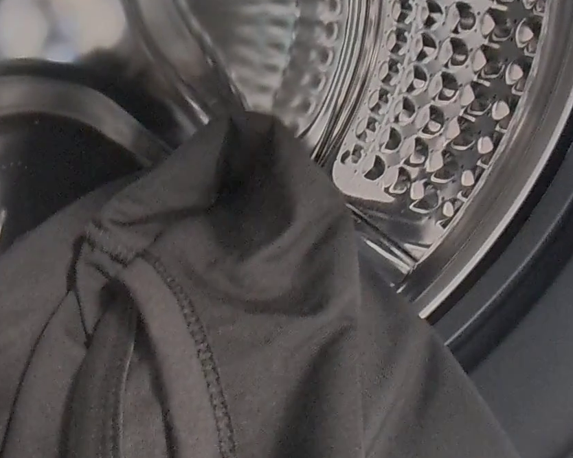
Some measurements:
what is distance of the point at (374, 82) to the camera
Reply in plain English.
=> The point at (374, 82) has a depth from the camera of 0.320 metres.
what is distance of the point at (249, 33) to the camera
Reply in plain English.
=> The point at (249, 33) has a depth from the camera of 0.279 metres.
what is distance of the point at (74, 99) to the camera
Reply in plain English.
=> The point at (74, 99) has a depth from the camera of 0.204 metres.
